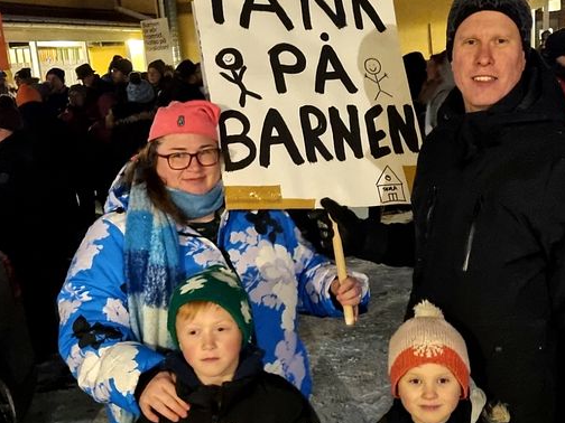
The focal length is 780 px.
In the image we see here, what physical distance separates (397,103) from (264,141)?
46 centimetres

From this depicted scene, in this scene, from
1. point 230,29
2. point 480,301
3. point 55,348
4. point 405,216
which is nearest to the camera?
point 480,301

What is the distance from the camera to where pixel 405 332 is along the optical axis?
74.0 inches

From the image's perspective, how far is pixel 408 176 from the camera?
7.80 feet

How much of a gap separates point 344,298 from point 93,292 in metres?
0.64

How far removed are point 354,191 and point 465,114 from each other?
49cm

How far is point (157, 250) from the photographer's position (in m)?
2.01

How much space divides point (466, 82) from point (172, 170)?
0.78 m

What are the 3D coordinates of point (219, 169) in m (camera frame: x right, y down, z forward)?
(-0.17, -0.11, 2.15)

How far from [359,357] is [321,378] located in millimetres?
394

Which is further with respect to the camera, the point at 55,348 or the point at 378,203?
the point at 55,348

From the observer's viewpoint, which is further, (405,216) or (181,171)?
(405,216)

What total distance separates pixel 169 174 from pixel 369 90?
67 centimetres

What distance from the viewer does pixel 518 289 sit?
5.83ft

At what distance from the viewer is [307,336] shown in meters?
5.43

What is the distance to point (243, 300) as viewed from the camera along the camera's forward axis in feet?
6.25

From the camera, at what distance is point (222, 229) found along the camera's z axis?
7.02 ft

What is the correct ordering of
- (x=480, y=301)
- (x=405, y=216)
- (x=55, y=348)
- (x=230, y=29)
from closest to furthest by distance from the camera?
(x=480, y=301) → (x=230, y=29) → (x=55, y=348) → (x=405, y=216)

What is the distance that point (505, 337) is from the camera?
1.81 m

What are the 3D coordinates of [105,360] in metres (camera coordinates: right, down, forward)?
(-0.42, 0.35, 1.87)

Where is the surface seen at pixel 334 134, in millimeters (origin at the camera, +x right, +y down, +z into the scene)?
(154, -224, 2300)

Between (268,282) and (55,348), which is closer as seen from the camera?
(268,282)

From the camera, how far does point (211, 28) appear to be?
7.19 feet
